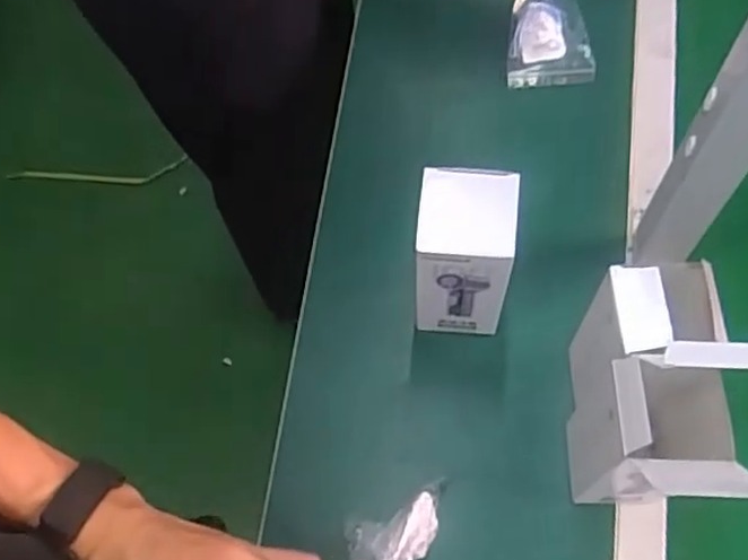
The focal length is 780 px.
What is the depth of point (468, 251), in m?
0.611
